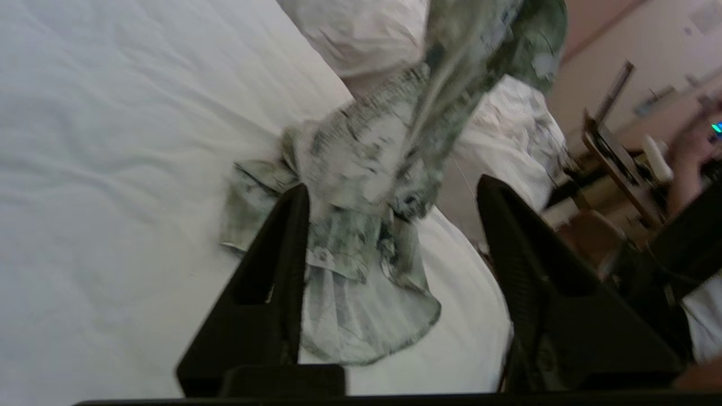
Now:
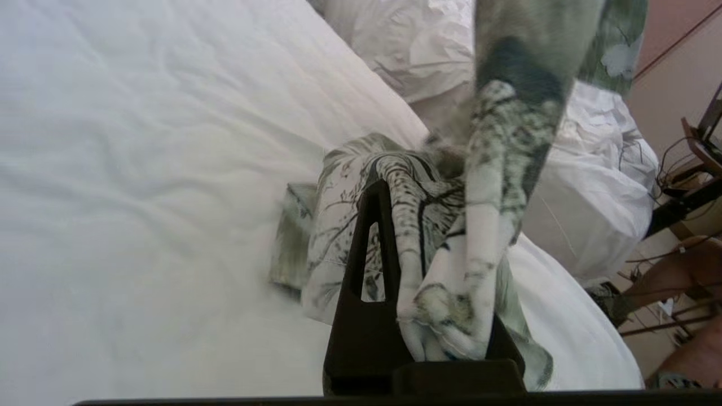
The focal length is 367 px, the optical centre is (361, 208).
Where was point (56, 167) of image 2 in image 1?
[21, 143]
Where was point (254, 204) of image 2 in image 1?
[205, 180]
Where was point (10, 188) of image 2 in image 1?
out of view
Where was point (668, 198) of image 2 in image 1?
[565, 177]
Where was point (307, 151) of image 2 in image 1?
[252, 132]
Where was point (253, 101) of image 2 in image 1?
[202, 83]
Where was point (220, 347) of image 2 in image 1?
[180, 296]
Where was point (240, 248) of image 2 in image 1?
[194, 218]
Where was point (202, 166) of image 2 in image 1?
[157, 143]
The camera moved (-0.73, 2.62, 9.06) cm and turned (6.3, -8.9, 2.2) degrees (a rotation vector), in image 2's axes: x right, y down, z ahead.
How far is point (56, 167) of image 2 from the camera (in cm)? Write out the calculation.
Same point in image 1: (21, 143)
Lens distortion: small
Corrected for the turn = (21, 143) rotated by (-6.3, 8.9, -2.2) degrees = (116, 200)
Parallax in x = 116 - 56 = 60 px
Pixels from centre = 116 - 361 = -245 px
Depth = (focal length * move right - pixels from centre * move ahead) / parallax = (367 * (-0.73) - (-245) * 9.06) / 60 = (-267.91 - (-2219.7)) / 60 = 1951.79 / 60 = 32.5 cm
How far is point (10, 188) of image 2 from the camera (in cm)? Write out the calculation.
Same point in image 1: out of view, so can't triangulate
Estimated depth: about 29.3 cm
